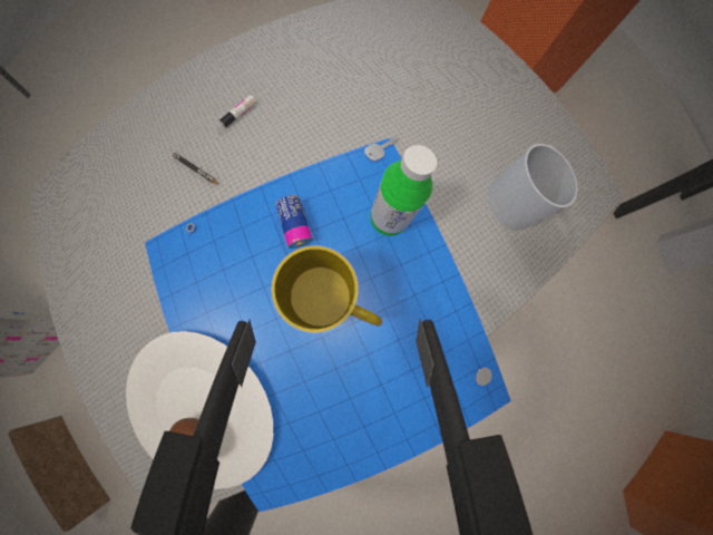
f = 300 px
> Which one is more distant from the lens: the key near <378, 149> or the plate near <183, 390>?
the key
